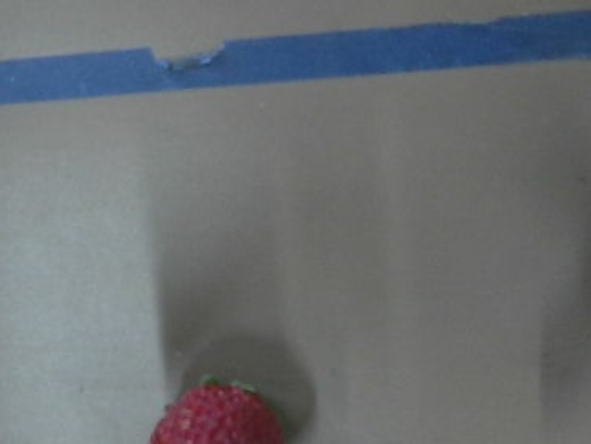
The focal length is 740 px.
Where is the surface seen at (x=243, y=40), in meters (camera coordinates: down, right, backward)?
(-0.040, -0.012, -0.162)

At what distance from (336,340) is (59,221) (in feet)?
0.234

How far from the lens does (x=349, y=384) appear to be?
6.97 inches

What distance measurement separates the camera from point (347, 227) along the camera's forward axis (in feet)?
0.558

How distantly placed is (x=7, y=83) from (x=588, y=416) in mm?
155

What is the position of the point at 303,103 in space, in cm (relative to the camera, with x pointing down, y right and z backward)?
(-2.6, 0.2, -16.5)

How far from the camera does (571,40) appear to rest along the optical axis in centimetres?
16.3

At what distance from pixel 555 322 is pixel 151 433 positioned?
0.326 ft

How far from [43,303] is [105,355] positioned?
20 mm

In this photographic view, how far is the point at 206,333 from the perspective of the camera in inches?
6.89

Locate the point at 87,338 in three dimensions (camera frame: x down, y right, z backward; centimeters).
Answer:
(2.8, -5.0, -17.5)

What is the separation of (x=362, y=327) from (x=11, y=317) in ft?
0.277

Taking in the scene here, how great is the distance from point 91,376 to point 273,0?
0.324 ft

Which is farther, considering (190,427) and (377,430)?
(377,430)

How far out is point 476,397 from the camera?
0.582ft

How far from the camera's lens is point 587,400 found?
17.7 cm

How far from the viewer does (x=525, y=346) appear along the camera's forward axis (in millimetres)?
175

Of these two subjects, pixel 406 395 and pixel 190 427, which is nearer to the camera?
pixel 190 427

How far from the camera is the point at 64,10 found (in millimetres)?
161

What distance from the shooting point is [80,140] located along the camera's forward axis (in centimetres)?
16.6
